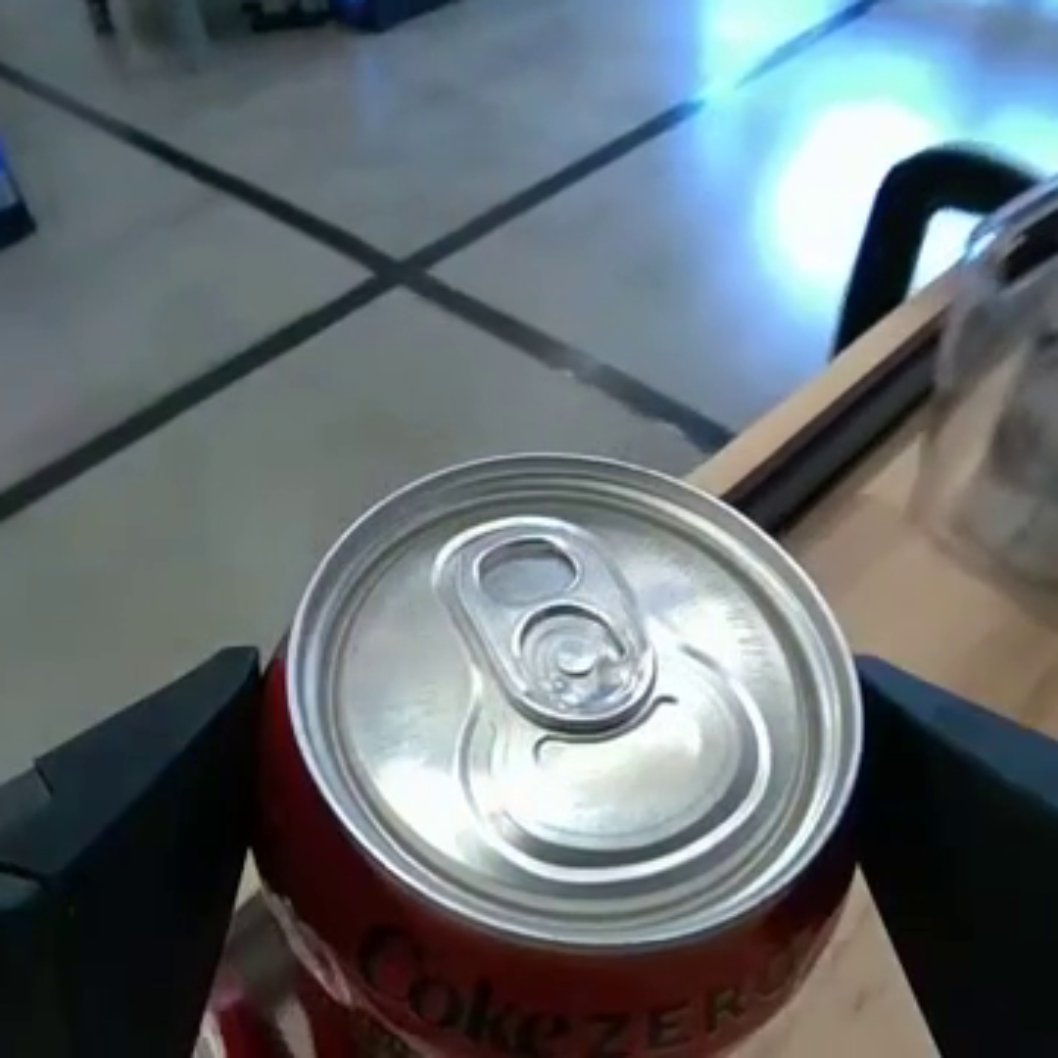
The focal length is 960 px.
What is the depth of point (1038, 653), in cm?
31.2
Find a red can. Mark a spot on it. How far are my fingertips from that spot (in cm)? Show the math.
Where the fingertips would meet: pixel (553, 704), depth ≈ 11.0 cm
Red can: pixel (551, 739), depth ≈ 8.6 cm
Ahead = object depth - fingertip depth = 8.6 - 11.0 = -2.4 cm
Right of the fingertips ≈ -0.2 cm
Down from the fingertips ≈ -0.1 cm
Total distance = √(ahead² + right² + down²) = √((-2.4)² + (-0.2)² + (-0.1)²) = 2.4 cm
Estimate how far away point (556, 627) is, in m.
0.092
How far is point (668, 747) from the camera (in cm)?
8.6
